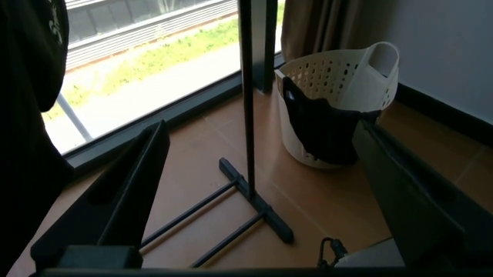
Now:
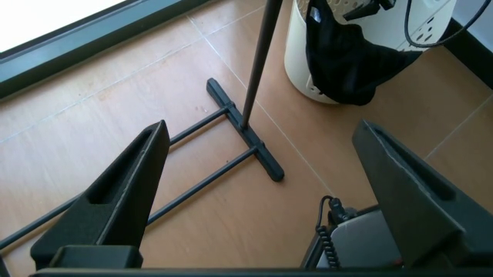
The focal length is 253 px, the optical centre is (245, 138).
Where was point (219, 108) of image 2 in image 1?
[230, 181]
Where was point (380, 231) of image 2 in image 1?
[383, 263]
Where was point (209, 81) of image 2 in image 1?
[220, 160]
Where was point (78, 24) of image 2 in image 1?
[121, 129]
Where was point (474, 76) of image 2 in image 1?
[458, 134]
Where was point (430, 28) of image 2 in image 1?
[388, 96]
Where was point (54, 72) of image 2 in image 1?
[98, 166]
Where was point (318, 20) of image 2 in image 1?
[292, 98]
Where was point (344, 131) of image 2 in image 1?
[345, 191]
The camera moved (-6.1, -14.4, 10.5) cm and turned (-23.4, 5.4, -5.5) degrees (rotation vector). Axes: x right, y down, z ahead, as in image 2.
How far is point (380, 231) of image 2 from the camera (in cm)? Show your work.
In image 1: (383, 263)
Lens distortion: small
With the camera's turn undone = (383, 263) rotated by (23.4, -5.4, 5.5) degrees = (335, 158)
Shift in y = 158 − 231 = -73 px
Pixels from centre = 158 − 138 = 20 px
Depth = (focal length × move down − pixels from centre × move ahead) ÷ shift = (253 × (-14.4) − 20 × 10.5) ÷ (-73) = (-3643.2 − 210) ÷ (-73) = -3853.2 ÷ (-73) = 52.8 cm
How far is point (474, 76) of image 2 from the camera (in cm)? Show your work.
In image 1: (458, 134)
Lens distortion: small
With the camera's turn undone = (458, 134) rotated by (23.4, -5.4, 5.5) degrees = (438, 49)
Shift in x = 438 − 474 = -36 px
Pixels from centre = 438 − 245 = 193 px
Depth = (focal length × move right − pixels from centre × move ahead) ÷ shift = (253 × (-6.1) − 193 × 10.5) ÷ (-36) = (-1543.3 − 2026.5) ÷ (-36) = -3569.8 ÷ (-36) = 99.2 cm
